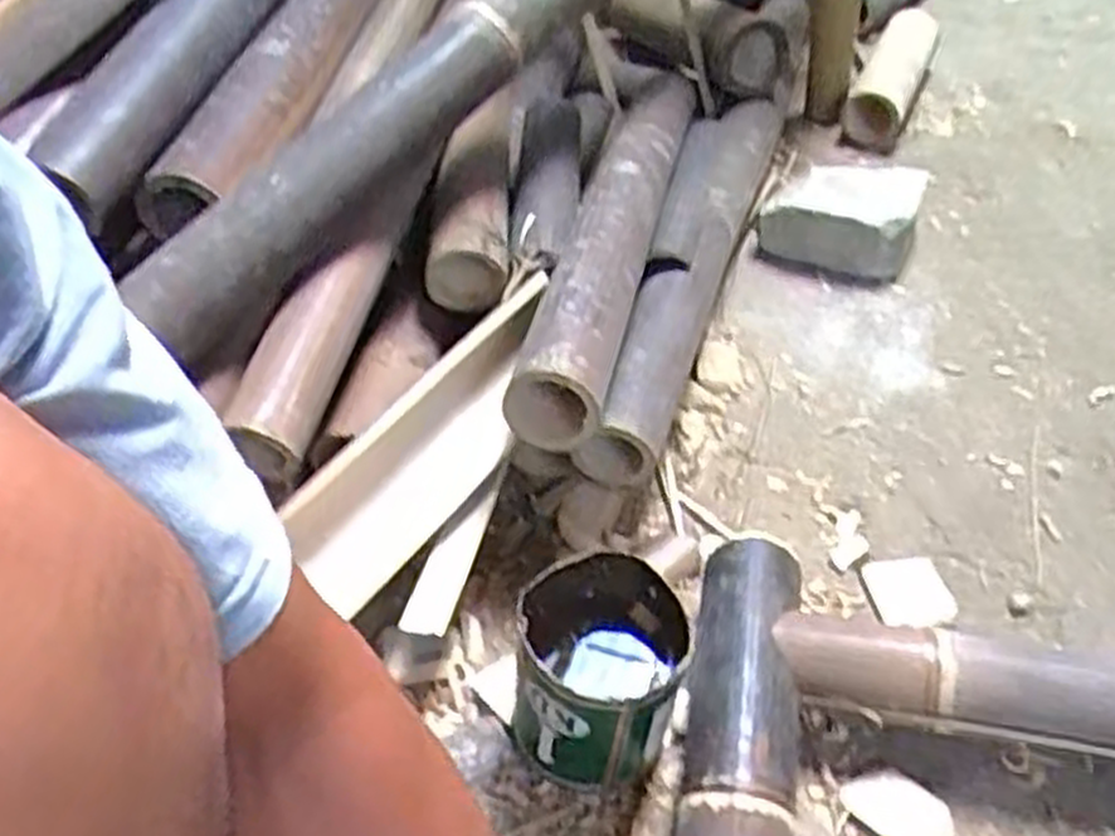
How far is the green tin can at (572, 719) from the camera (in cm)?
62.6
